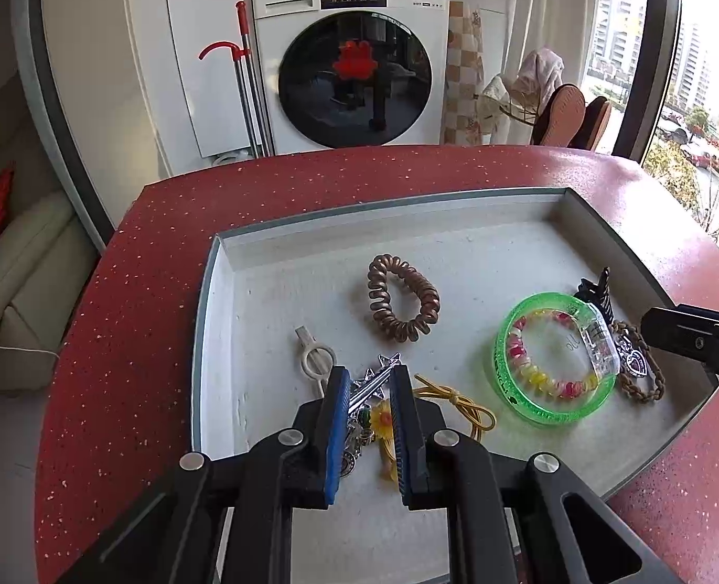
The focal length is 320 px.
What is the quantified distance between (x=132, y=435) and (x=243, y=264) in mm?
138

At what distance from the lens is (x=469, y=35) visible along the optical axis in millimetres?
823

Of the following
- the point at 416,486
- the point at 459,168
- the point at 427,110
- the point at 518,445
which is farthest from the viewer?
the point at 427,110

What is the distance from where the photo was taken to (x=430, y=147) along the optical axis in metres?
0.354

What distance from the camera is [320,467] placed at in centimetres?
6.6

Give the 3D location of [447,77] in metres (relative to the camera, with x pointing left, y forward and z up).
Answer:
(-0.310, 0.950, 0.775)

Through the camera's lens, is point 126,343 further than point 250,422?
Yes

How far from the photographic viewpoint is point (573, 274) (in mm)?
207

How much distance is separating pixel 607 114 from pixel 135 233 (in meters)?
1.043

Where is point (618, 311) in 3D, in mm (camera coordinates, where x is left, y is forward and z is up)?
(-190, 182, -14)

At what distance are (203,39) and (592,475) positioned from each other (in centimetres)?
118.8

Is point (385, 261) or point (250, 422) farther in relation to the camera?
point (385, 261)

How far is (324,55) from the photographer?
2.579 ft

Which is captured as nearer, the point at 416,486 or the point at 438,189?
the point at 416,486

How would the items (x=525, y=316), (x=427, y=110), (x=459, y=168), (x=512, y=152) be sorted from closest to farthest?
1. (x=525, y=316)
2. (x=459, y=168)
3. (x=512, y=152)
4. (x=427, y=110)

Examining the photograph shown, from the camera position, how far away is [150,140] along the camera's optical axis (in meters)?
0.623

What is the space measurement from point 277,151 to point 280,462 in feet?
3.701

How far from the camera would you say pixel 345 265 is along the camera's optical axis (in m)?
0.218

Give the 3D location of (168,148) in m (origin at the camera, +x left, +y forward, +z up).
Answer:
(0.511, 0.692, 0.380)

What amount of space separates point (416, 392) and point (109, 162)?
928 millimetres

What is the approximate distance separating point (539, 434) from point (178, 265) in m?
0.280

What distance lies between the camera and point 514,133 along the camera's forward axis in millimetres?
996

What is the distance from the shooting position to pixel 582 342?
0.168 m
